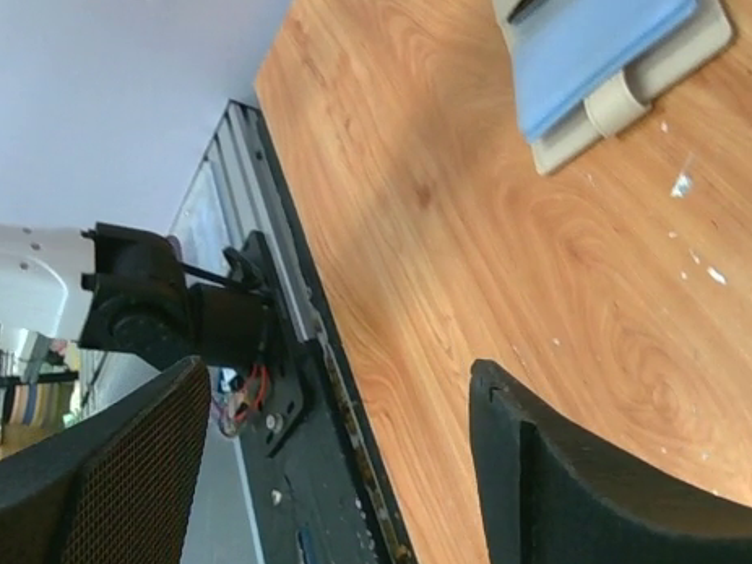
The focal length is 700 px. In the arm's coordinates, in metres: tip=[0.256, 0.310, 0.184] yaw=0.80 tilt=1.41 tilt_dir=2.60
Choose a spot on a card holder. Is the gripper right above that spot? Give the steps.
Card holder: pixel (609, 17)
Where the gripper would land: (738, 458)
Gap right in the picture ≈ -0.004 m
Gap up in the picture ≈ 0.190 m
Picture right, in the arm's axes = (cos(yaw), sin(yaw)) = (cos(0.80), sin(0.80)) = (0.697, 0.717)
Picture up, in the arm's axes = (-sin(yaw), cos(yaw)) = (-0.717, 0.697)
Move = gap right × picture right + gap up × picture up = -0.004 × (0.697, 0.717) + 0.190 × (-0.717, 0.697) = (-0.139, 0.130) m
Target = tip + move = (0.256, 0.310) + (-0.139, 0.130) = (0.117, 0.440) m
Distance to move = √((-0.139)² + 0.130²) = 0.190 m
Lined up (within 0.02 m)? 0.190 ≥ 0.02, so no
